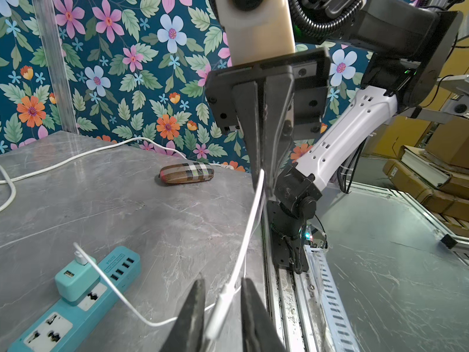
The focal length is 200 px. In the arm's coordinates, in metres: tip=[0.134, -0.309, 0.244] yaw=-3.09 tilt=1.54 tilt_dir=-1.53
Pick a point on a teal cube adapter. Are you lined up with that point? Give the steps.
Teal cube adapter: at (74, 279)
Going straight down, the gripper lands at: (226, 288)
Offset right in the picture ≈ -0.164 m
Offset up in the picture ≈ 0.097 m
Picture right, in the arm's axes = (cos(yaw), sin(yaw)) = (cos(-3.09), sin(-3.09)) = (-0.999, -0.052)
Picture up, in the arm's axes = (-sin(yaw), cos(yaw)) = (0.052, -0.999)
Move = offset right × picture right + offset up × picture up = -0.164 × (-0.999, -0.052) + 0.097 × (0.052, -0.999) = (0.169, -0.088) m
Target = tip + move = (0.134, -0.309) + (0.169, -0.088) = (0.303, -0.397) m
Length of the move = √(0.169² + (-0.088)²) = 0.191 m
Lined up (within 0.02 m)? 0.191 ≥ 0.02, so no
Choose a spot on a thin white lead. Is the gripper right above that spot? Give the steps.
Thin white lead: at (112, 287)
Going straight down, the gripper lands at: (226, 288)
Offset right in the picture ≈ -0.133 m
Offset up in the picture ≈ 0.117 m
Picture right, in the arm's axes = (cos(yaw), sin(yaw)) = (cos(-3.09), sin(-3.09)) = (-0.999, -0.052)
Picture up, in the arm's axes = (-sin(yaw), cos(yaw)) = (0.052, -0.999)
Move = offset right × picture right + offset up × picture up = -0.133 × (-0.999, -0.052) + 0.117 × (0.052, -0.999) = (0.139, -0.110) m
Target = tip + move = (0.134, -0.309) + (0.139, -0.110) = (0.273, -0.419) m
Length of the move = √(0.139² + (-0.110)²) = 0.177 m
Lined up (within 0.02 m)? 0.177 ≥ 0.02, so no
